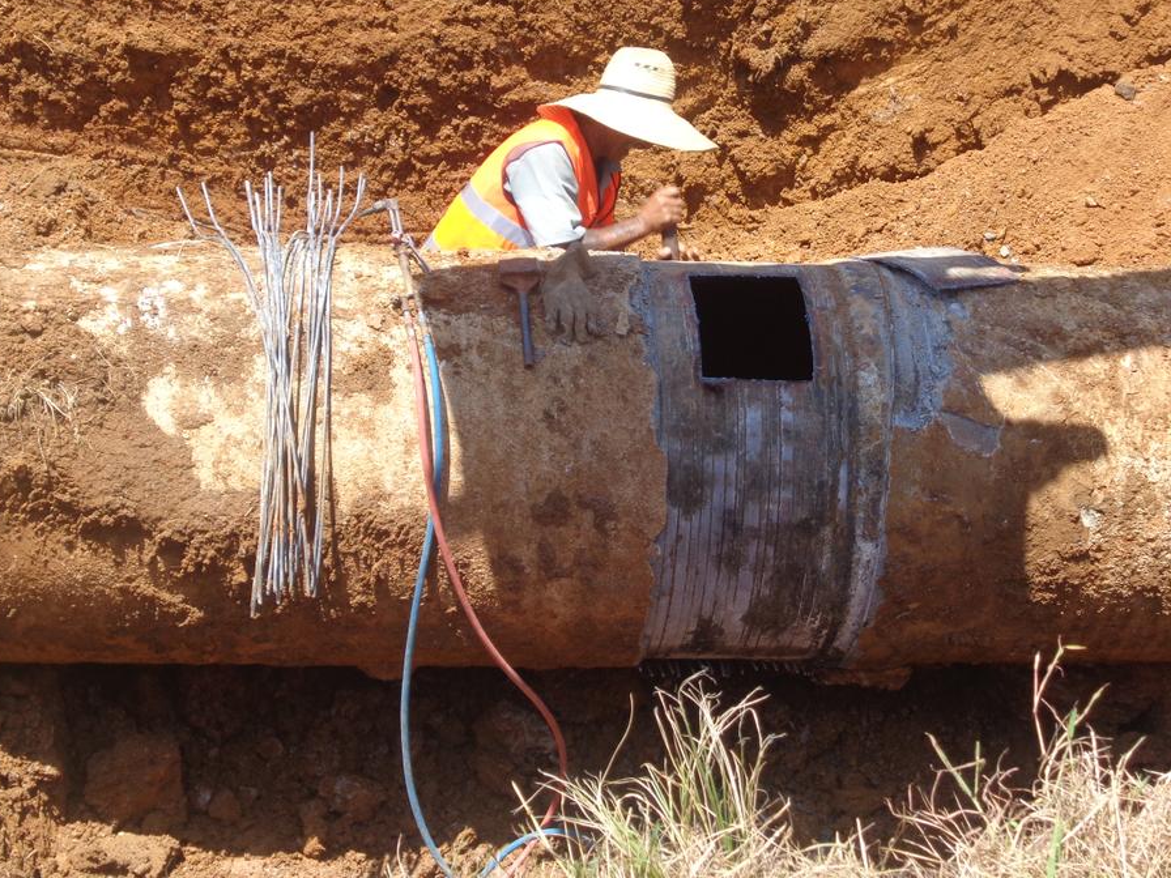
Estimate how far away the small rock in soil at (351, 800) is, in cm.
412.9
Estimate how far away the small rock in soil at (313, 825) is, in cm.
404.7
